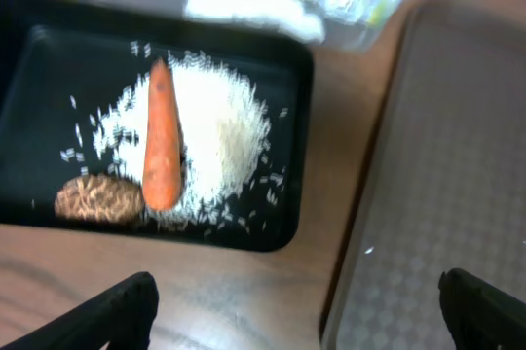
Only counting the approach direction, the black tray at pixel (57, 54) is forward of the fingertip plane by 23.2 centimetres.
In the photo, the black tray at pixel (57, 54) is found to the left of the gripper.
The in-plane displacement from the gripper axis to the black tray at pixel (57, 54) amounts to 21.9 centimetres to the left and 4.6 centimetres up.
